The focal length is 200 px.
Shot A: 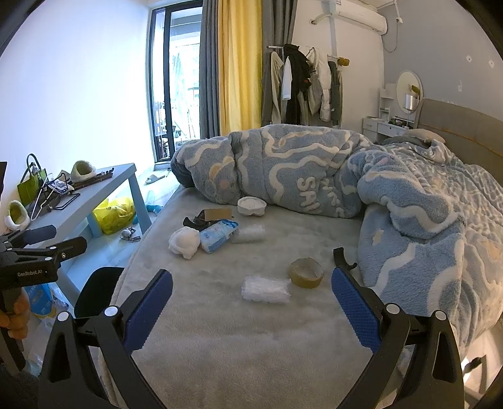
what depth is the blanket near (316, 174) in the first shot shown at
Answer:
around 0.466 m
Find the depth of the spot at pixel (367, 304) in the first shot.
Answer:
around 0.066 m
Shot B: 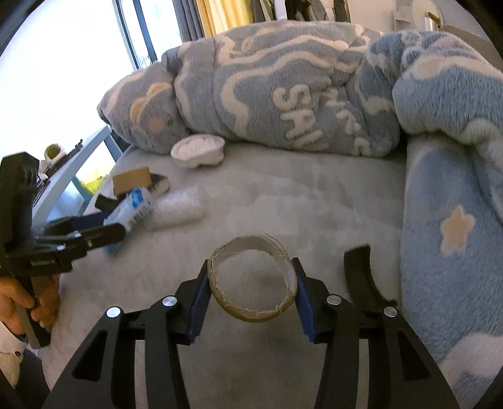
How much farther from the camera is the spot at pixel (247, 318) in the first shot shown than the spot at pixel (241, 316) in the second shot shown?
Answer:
0.128 m
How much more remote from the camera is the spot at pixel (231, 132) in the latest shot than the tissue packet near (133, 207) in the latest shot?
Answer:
around 0.094 m
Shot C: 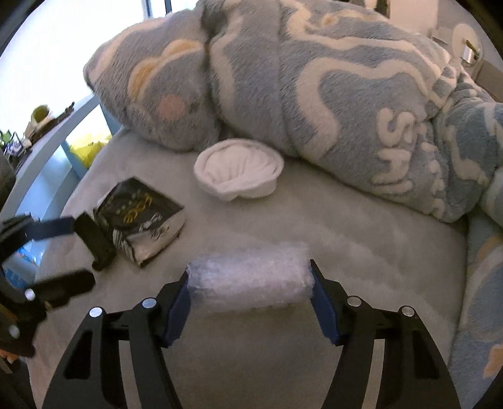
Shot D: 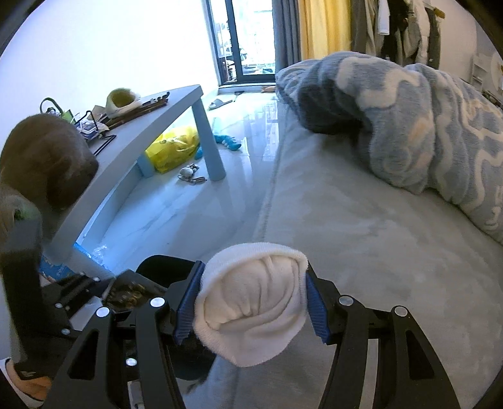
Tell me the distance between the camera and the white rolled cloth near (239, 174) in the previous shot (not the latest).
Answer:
around 0.144 m
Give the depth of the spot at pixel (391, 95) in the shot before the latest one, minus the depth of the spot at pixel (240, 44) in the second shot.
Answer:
-0.127 m
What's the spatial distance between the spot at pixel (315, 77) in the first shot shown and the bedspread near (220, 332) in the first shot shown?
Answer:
around 2.146 m
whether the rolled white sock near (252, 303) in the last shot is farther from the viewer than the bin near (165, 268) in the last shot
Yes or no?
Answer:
no
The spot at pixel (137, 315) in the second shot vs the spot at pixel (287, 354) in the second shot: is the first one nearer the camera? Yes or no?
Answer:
yes
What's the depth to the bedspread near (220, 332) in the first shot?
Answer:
around 0.194 m
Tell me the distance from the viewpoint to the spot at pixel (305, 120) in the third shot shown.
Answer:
around 0.136 m
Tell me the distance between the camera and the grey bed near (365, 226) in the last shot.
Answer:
around 0.180 m
